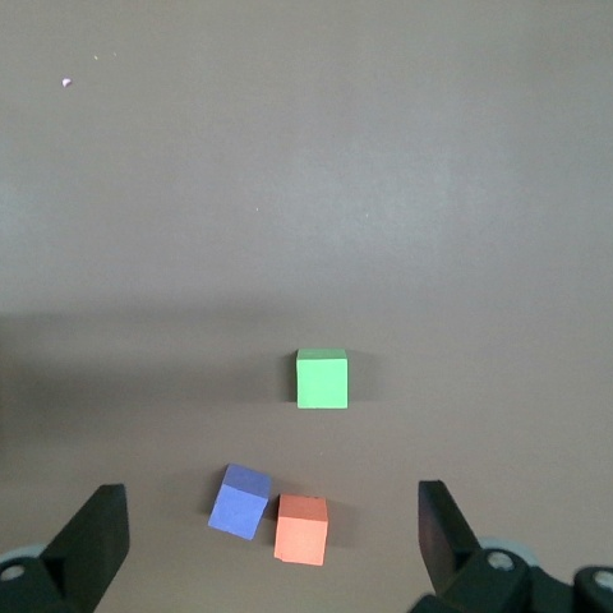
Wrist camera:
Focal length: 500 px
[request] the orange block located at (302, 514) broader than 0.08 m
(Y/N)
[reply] N
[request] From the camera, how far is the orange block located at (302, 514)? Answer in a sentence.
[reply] Relative to the camera, the orange block located at (302, 514) sits at a depth of 0.621 m.
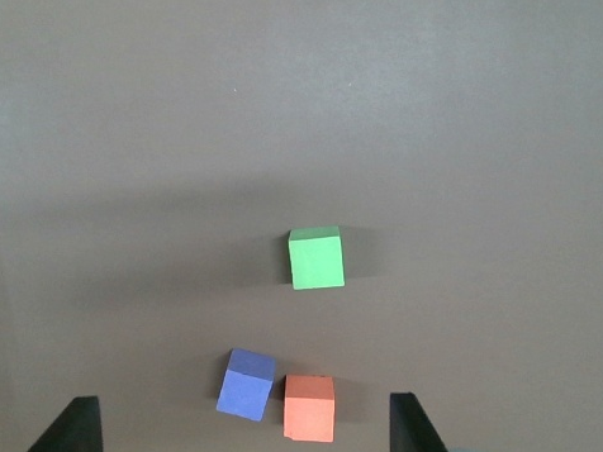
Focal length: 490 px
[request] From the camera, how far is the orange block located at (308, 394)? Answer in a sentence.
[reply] Relative to the camera, the orange block located at (308, 394) sits at a depth of 0.616 m.
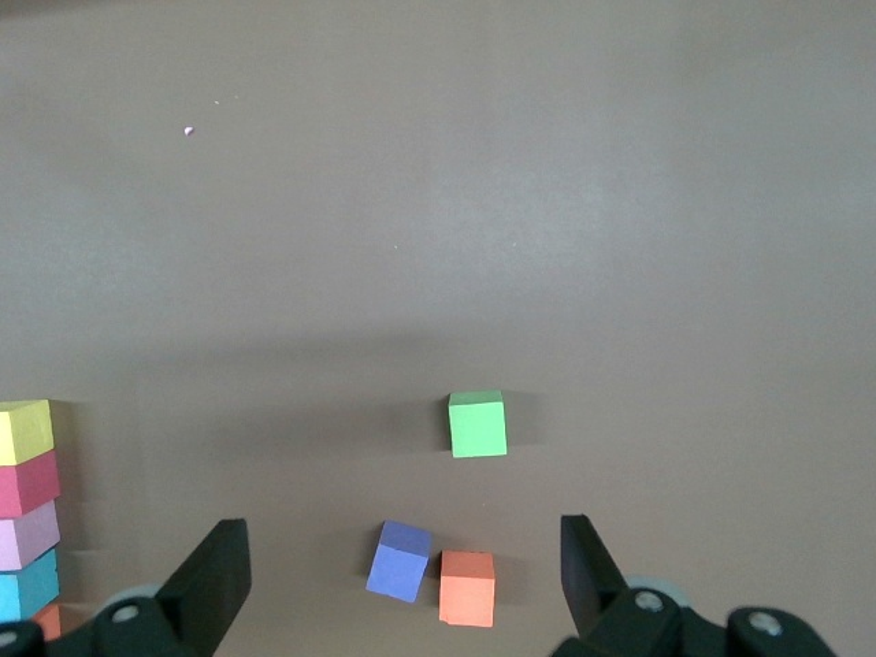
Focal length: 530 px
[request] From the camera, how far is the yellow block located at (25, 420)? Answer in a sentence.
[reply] Relative to the camera, the yellow block located at (25, 420) sits at a depth of 0.597 m.
